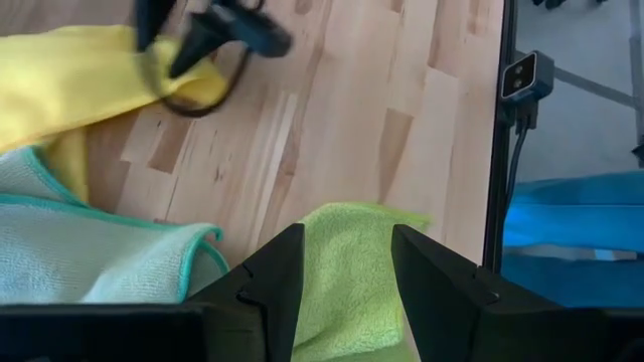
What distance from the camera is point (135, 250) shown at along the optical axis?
24.7cm

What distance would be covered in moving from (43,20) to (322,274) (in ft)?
1.085

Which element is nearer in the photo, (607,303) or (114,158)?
(114,158)

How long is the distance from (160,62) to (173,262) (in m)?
0.180

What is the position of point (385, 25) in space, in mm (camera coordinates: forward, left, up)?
(372, -71, 181)

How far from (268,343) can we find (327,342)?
0.722 ft

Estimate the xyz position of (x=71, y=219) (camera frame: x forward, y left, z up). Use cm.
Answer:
(23.1, 18.1, -2.6)

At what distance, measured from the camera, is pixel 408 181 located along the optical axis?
335 mm

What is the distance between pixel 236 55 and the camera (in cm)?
32.1

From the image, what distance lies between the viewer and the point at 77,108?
0.251 meters

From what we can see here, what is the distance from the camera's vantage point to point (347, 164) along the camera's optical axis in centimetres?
32.4

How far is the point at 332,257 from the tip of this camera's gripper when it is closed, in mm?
182

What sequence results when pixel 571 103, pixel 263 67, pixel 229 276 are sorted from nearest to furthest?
pixel 229 276, pixel 263 67, pixel 571 103

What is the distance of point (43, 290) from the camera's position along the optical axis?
8.68 inches

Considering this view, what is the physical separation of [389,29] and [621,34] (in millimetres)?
2177

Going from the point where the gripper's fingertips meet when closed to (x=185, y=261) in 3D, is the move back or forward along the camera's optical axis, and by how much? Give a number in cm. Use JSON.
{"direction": "forward", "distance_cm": 10.8}

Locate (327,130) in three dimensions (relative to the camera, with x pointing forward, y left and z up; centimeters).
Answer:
(32.6, -0.3, 5.3)

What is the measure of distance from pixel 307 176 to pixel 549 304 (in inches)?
10.25

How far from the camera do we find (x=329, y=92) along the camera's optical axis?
336 millimetres

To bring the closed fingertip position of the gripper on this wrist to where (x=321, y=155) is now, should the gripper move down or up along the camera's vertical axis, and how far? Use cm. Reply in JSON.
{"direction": "up", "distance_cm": 4.7}

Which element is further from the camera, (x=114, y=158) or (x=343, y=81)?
(x=343, y=81)

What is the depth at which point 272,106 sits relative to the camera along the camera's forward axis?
318 millimetres

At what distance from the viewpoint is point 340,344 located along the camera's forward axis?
260 millimetres

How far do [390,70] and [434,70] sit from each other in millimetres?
55

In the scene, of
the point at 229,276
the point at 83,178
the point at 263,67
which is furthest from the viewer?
the point at 263,67

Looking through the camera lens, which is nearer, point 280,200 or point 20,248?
point 20,248

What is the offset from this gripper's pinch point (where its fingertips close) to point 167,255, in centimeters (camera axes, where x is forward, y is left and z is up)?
(11.5, 11.9, -3.1)
